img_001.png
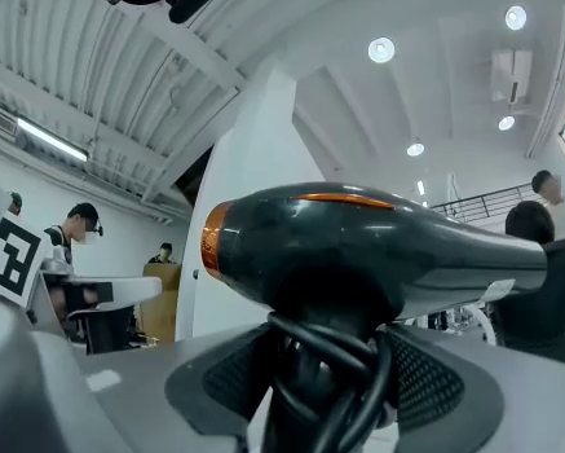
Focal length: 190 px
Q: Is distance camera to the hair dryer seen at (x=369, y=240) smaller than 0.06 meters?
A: no
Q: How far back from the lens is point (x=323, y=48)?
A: roughly 1.01 meters
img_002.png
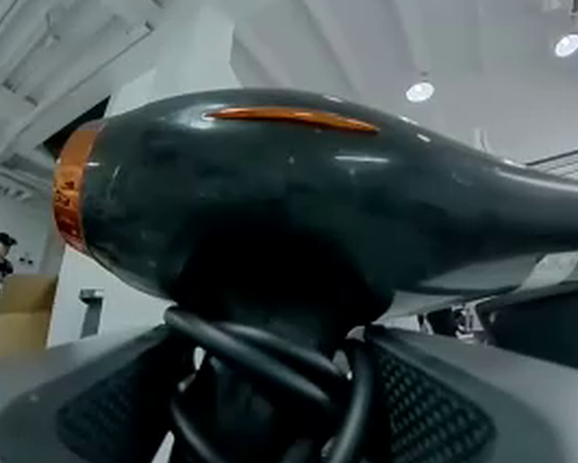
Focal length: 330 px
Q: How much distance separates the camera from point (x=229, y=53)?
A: roughly 1.36 meters
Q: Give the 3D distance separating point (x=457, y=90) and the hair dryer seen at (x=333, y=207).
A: roughly 7.21 meters
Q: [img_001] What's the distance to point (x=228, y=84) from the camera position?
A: roughly 1.41 meters
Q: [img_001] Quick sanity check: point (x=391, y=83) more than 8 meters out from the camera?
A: no
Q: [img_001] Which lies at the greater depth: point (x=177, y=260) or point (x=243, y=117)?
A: point (x=177, y=260)
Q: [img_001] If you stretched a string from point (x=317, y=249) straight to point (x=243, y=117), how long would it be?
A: roughly 1.11 meters
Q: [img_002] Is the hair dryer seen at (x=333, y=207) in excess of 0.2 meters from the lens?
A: no
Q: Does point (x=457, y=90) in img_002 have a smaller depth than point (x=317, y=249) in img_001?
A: no
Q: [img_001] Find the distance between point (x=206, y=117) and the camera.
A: roughly 1.67 meters
